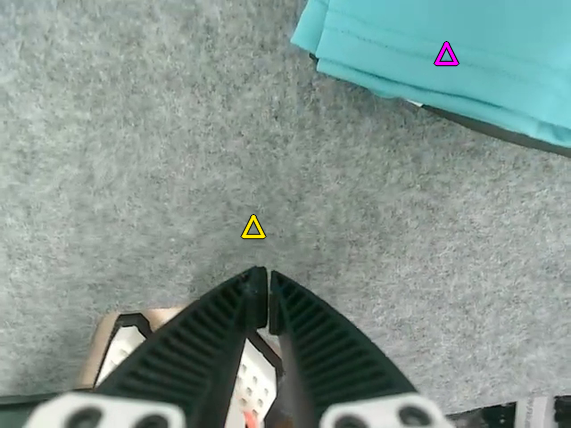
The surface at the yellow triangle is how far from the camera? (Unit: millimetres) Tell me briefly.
Close to 223 mm.

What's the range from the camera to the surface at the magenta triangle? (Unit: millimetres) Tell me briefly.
160 mm, roughly.

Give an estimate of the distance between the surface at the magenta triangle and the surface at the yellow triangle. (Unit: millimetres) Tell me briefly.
Roughly 125 mm.

